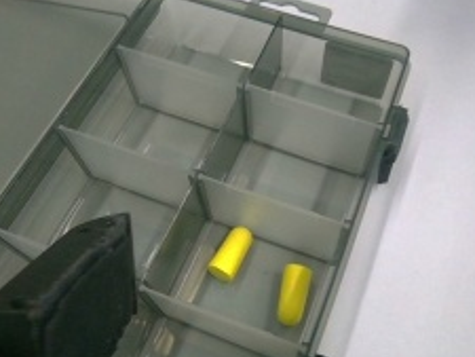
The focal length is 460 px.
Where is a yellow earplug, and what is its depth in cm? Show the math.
Position in the image: (224, 267)
Edge pixels: (218, 278), (243, 229)
Apparent size = √((243 − 218)² + (278 − 229)²) = 55 px
Real size ≈ 2.4 cm
Depth = focal length × real size ÷ apparent size = 460 × 2.4 ÷ 55 = 20.1 cm
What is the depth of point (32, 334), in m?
0.061
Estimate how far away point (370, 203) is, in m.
0.226
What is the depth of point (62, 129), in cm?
18.9
